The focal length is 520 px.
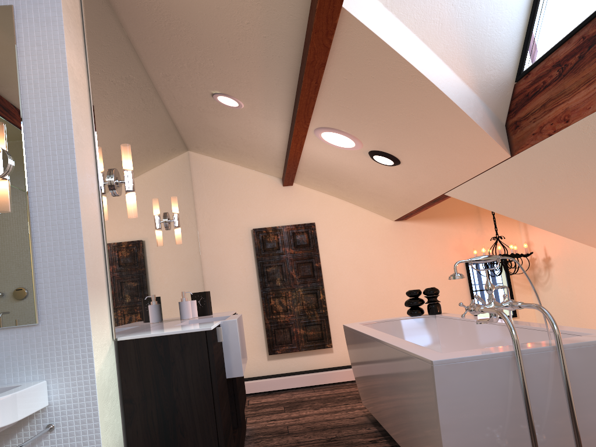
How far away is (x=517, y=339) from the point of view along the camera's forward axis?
72.3 inches

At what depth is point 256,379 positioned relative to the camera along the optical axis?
16.5ft

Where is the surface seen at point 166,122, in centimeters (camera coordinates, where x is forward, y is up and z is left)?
(405, 96, 104)

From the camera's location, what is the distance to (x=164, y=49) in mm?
3057

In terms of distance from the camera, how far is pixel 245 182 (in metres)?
5.38

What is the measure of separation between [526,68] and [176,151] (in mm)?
2852

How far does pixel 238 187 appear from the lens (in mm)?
5370

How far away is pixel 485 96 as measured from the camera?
2740 millimetres

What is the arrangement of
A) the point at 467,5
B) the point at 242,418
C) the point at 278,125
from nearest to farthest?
the point at 467,5 < the point at 242,418 < the point at 278,125

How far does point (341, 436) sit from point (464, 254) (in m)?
2.83

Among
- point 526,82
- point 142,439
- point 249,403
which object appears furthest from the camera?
point 249,403

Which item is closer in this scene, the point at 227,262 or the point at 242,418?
the point at 242,418

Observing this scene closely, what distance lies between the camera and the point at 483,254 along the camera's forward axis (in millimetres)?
4965

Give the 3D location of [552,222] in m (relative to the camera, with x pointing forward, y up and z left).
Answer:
(3.05, 0.13, -1.51)

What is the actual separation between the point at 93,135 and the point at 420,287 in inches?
158

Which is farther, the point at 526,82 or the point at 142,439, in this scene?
the point at 526,82

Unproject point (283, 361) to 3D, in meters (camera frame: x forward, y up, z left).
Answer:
(5.22, -1.18, 0.15)

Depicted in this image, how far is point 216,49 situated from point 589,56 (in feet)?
6.02

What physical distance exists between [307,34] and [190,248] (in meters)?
2.59

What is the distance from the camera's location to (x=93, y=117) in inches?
82.3

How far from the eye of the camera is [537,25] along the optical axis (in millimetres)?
2533

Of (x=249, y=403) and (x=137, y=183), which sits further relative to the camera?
(x=249, y=403)

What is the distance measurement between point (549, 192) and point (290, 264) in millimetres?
2859
